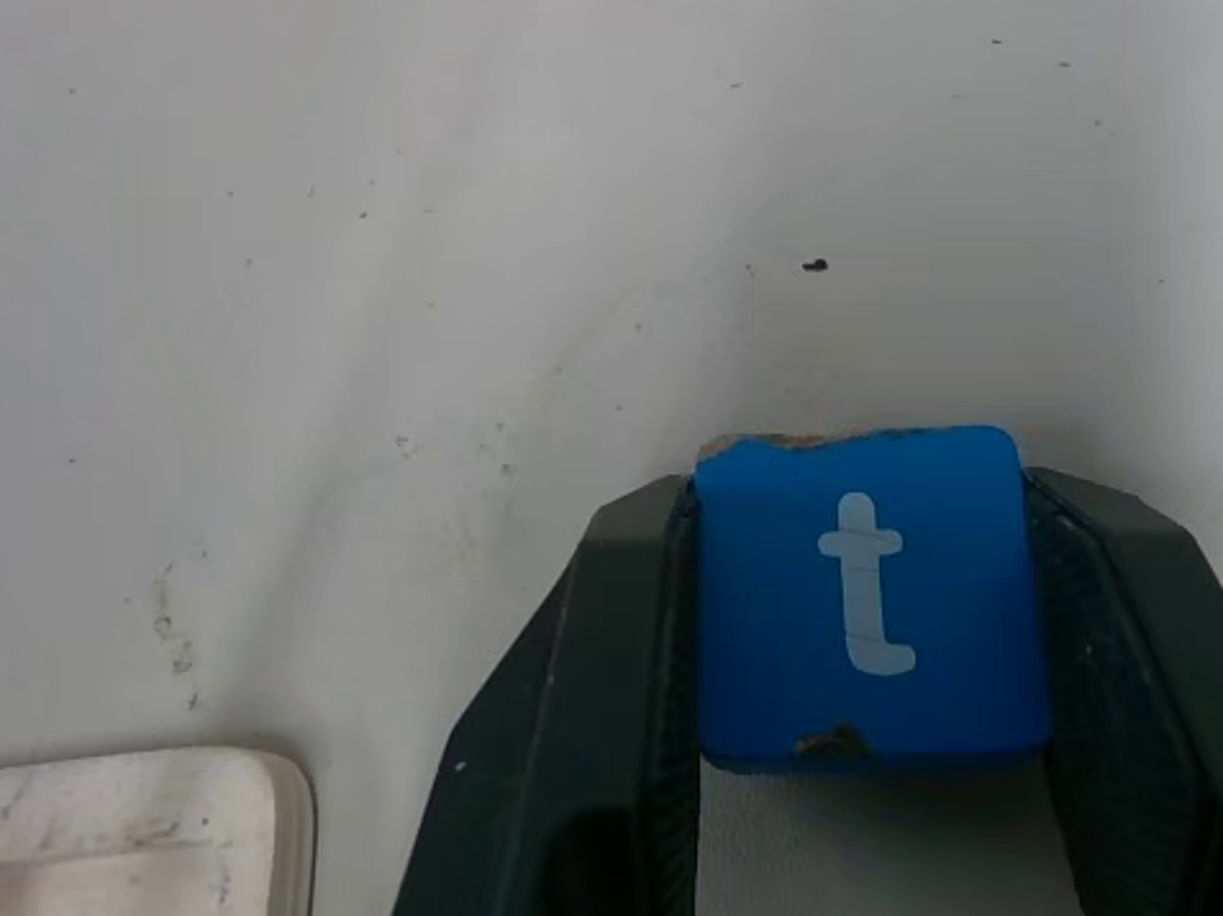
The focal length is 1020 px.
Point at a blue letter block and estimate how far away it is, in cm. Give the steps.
Position in the image: (870, 596)
Endpoints: (863, 436), (877, 767)
Span in the image = √((877 − 863)² + (767 − 436)²) = 331 px
Real span ≈ 2.8 cm
Distance from the camera = focal length × real span / span in the image = 1020 × 2.8 / 331 = 8.6 cm
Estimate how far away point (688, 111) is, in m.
0.125
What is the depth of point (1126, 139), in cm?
11.3
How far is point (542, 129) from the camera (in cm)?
12.8
